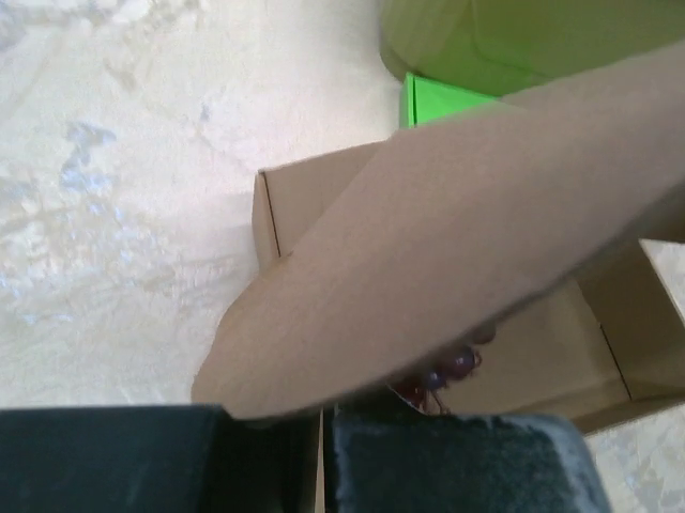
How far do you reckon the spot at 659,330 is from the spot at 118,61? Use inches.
17.6 inches
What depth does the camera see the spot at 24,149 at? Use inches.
The spot at 24,149 sits about 10.8 inches away.
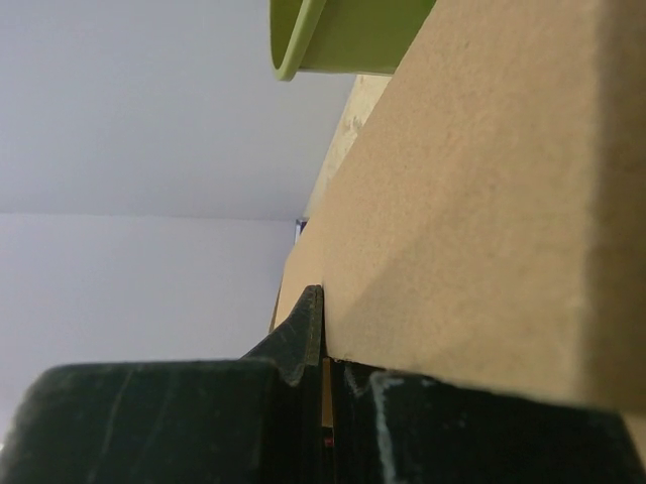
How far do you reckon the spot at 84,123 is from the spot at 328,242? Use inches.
27.7 inches
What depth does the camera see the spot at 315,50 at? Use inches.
The spot at 315,50 sits about 11.6 inches away.
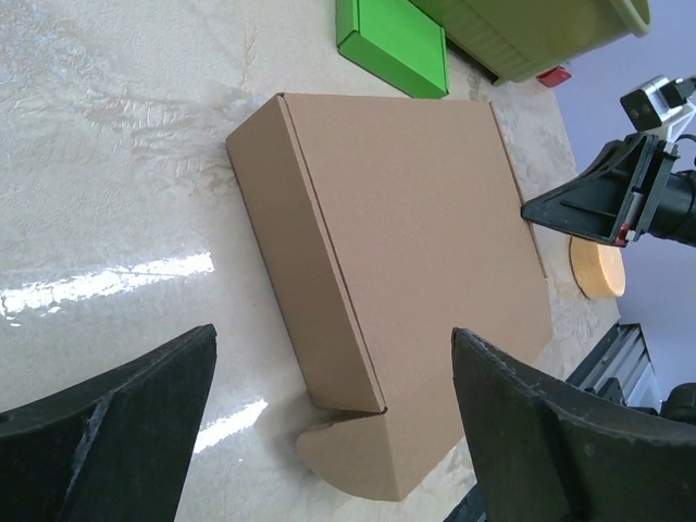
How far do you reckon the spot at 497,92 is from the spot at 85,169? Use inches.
20.2 inches
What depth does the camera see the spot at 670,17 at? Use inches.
The spot at 670,17 sits about 25.2 inches away.
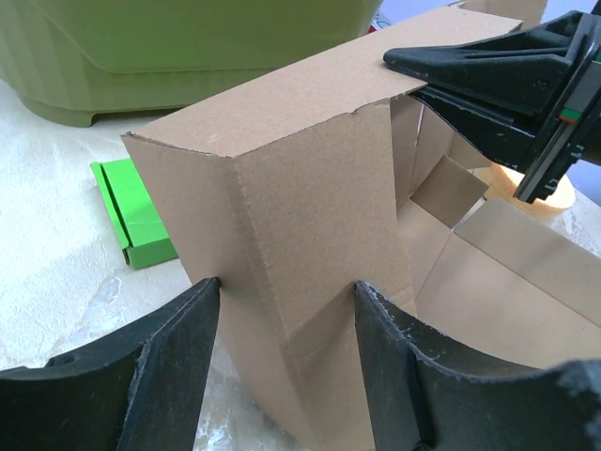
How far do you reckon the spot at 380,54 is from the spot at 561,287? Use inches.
12.4 inches
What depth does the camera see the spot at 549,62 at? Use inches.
The spot at 549,62 sits about 5.6 inches away.
